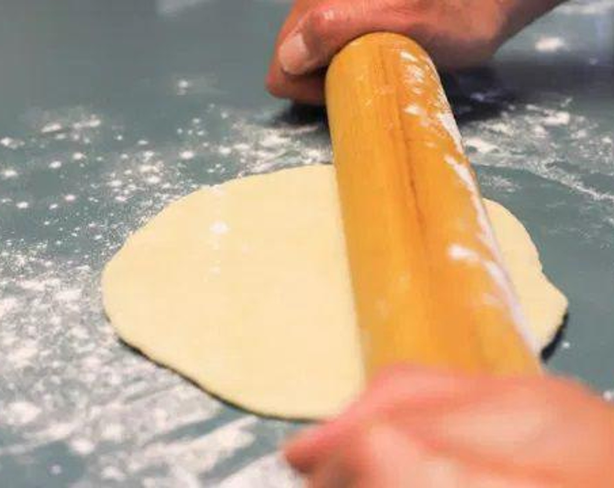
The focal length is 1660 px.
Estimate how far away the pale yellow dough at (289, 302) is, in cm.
54.7
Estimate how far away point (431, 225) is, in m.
0.507
